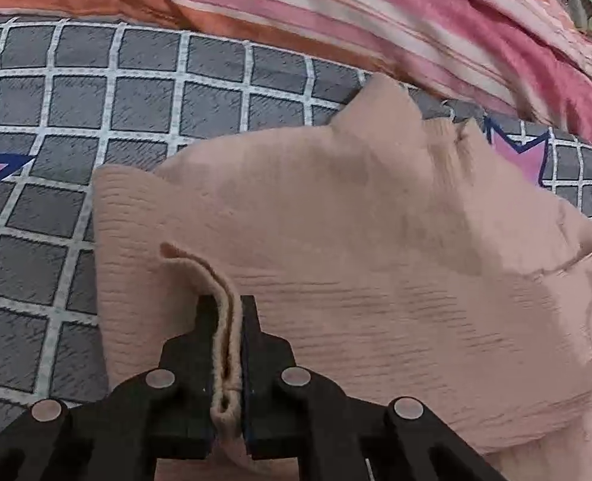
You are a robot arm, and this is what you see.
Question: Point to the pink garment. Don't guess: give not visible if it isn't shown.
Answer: (378, 252)

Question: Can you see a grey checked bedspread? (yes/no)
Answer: yes

